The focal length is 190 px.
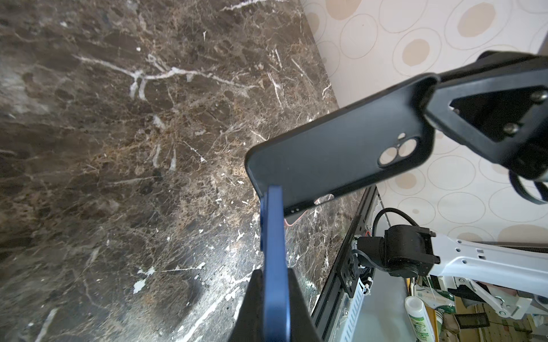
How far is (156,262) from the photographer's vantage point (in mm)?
178

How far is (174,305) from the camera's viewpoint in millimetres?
181

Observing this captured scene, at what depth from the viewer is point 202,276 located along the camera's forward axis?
0.672 ft

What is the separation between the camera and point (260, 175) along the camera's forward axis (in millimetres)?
147

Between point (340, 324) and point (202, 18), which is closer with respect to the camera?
point (202, 18)

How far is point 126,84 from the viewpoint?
19.1 cm

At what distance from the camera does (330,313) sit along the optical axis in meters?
0.355

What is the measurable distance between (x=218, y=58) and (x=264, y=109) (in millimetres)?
101

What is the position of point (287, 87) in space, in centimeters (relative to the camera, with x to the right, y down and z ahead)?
(3.4, -16.3, 40.3)

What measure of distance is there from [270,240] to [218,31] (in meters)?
0.327

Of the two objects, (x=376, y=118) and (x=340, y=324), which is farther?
(x=340, y=324)

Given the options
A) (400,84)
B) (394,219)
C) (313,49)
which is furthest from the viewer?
(394,219)

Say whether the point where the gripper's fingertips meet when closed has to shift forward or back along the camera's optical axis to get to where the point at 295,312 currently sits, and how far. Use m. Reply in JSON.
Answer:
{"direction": "back", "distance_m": 0.028}

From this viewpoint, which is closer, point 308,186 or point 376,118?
point 376,118

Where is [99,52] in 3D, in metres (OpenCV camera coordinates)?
(-0.162, -0.105, 0.181)

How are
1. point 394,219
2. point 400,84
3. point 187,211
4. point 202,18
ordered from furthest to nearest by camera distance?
1. point 394,219
2. point 202,18
3. point 187,211
4. point 400,84

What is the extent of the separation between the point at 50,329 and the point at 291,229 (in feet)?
0.875

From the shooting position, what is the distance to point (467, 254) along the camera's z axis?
1.071 ft

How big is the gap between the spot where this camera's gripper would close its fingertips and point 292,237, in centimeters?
23.7

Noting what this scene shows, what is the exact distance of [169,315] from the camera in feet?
0.579

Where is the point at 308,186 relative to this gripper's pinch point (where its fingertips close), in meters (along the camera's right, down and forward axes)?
(0.032, -0.038, 0.070)

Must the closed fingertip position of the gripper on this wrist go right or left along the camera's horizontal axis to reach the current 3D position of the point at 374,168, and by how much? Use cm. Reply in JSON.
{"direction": "right", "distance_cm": 9.0}

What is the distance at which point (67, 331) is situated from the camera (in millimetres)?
134

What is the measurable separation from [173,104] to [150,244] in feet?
0.466

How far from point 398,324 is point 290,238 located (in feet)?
1.762

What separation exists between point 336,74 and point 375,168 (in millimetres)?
559

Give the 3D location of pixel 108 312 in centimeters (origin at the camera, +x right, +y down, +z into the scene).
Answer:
(-12.7, 10.3, 15.0)
